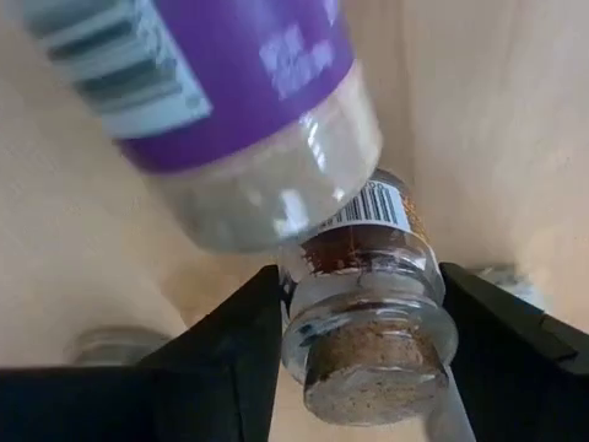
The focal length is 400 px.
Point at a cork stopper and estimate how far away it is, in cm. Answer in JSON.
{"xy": [376, 381], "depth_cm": 7.4}
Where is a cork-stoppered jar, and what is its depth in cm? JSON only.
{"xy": [371, 333], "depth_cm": 7.6}
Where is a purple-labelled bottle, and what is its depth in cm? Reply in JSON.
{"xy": [217, 81], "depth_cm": 5.4}
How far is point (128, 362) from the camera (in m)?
0.155
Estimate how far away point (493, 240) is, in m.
0.141
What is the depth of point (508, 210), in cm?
13.3
